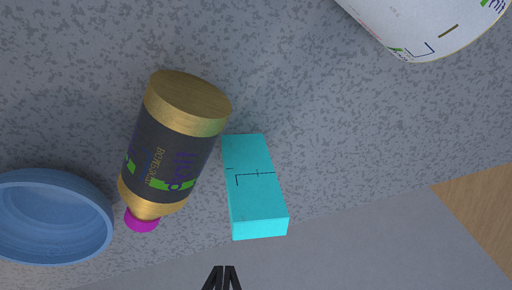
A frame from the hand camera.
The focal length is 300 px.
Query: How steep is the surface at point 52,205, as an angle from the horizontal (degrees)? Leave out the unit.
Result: 0
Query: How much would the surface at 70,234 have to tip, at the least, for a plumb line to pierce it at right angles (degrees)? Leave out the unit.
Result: 45
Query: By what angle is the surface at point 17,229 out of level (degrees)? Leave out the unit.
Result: 50
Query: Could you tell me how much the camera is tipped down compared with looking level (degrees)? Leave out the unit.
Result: 51
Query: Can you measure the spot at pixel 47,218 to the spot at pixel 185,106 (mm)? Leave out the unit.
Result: 202
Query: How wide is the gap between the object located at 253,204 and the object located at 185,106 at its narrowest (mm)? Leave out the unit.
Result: 12
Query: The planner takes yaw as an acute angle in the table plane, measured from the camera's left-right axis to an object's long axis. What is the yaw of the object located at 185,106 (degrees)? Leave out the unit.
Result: 63
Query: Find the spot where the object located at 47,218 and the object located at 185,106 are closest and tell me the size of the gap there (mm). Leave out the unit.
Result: 9
